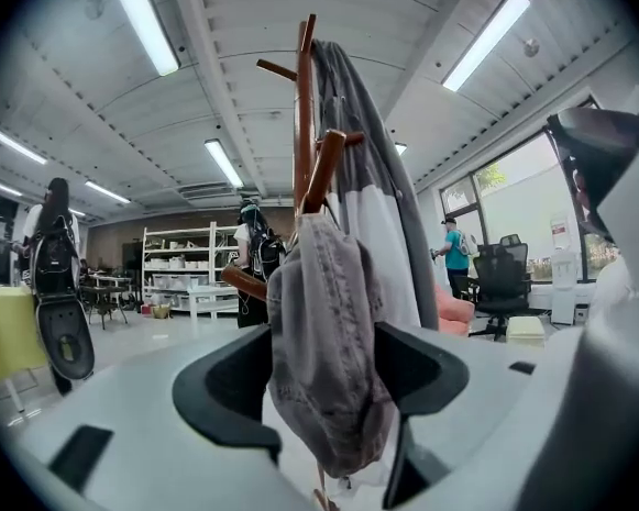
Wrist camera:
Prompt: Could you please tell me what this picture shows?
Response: It shows a wooden coat rack with a grey fabric hat and a grey and white garment hanging on it, seen past a gripper in a large indoor room with people in the background.

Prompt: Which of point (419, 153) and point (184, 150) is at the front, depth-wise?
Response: Point (184, 150)

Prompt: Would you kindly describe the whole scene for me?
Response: A wooden coat stand holding a grey fabric hat and a grey and white garment stands in front of the gripper's dark jaws. Behind it is a bright room with white shelving, a black office chair near the windows and a few people standing around. Long ceiling lights run overhead.

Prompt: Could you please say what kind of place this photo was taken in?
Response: It was taken indoors, in a large, brightly lit room that looks like an office or workshop.

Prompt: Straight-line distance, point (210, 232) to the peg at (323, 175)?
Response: 3.92 m

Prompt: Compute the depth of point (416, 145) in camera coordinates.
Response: 2.34 m

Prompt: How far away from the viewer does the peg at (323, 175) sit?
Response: 0.13 m

